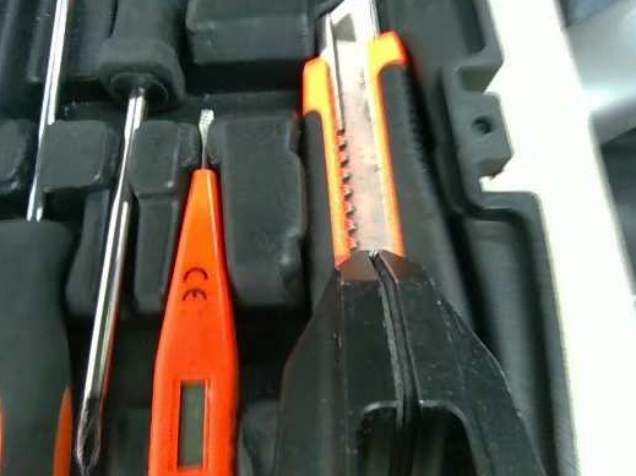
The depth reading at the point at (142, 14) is 13.9 centimeters.
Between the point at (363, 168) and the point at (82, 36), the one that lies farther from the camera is the point at (82, 36).
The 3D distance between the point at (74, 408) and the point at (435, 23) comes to 13.6 centimeters.
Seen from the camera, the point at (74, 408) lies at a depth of 11.2 centimeters.
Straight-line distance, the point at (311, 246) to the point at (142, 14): 8.4 centimeters.
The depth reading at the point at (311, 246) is 11.6 centimeters.
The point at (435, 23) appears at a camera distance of 13.6 centimeters.
